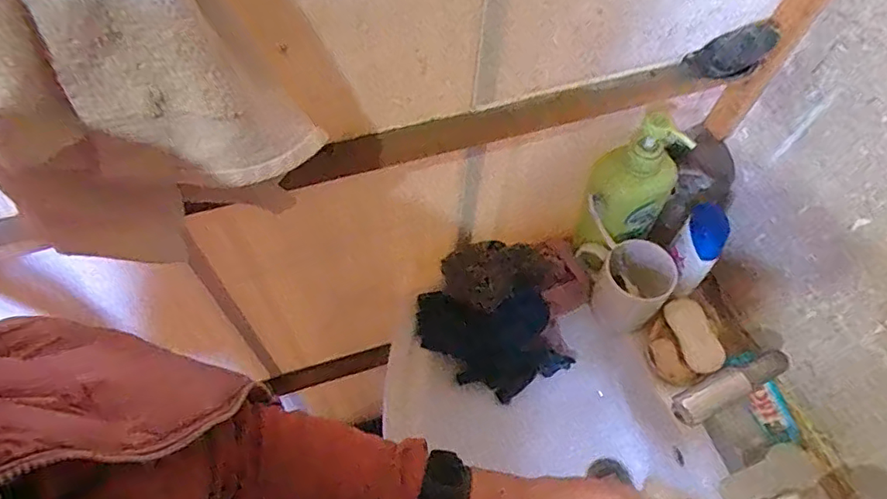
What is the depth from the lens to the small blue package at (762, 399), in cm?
65.8
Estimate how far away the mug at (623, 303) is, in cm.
69.4
